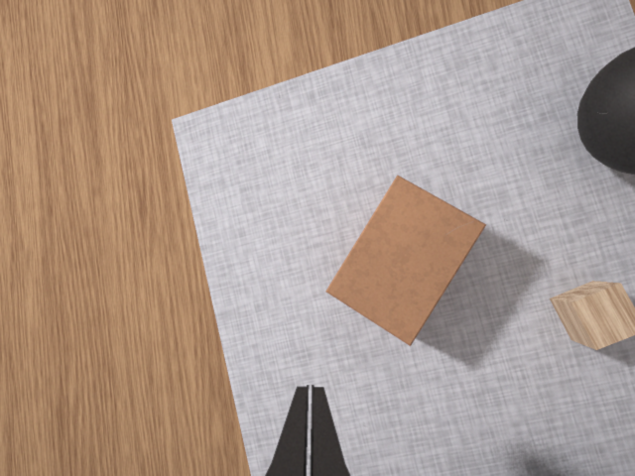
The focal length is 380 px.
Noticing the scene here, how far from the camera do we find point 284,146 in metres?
0.22

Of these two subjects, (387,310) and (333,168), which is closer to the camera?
(387,310)

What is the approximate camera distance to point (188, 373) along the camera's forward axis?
21.8cm

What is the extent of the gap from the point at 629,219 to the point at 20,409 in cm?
36.2

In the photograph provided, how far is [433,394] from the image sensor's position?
0.20 metres

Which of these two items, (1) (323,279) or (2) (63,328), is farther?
(2) (63,328)

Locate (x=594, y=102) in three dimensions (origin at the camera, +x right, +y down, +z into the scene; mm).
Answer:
(118, -58, 161)

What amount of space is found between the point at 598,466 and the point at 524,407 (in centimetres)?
4.2

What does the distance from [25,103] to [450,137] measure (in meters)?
0.27

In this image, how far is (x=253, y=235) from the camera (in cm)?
21.7

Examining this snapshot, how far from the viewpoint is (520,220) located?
195 millimetres

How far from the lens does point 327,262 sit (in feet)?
0.69

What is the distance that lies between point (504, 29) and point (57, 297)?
305 millimetres

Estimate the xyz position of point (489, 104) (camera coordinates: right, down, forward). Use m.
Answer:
(0.092, -0.071, 0.201)

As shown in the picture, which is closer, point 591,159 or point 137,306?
point 591,159

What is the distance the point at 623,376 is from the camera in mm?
182

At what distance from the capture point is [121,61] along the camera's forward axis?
0.786 ft
